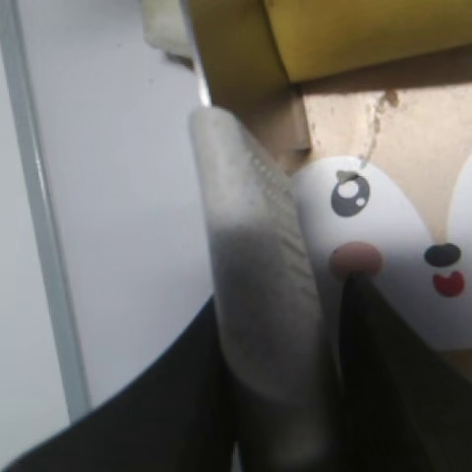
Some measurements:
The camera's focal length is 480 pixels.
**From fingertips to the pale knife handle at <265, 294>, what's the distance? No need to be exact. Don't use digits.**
four centimetres

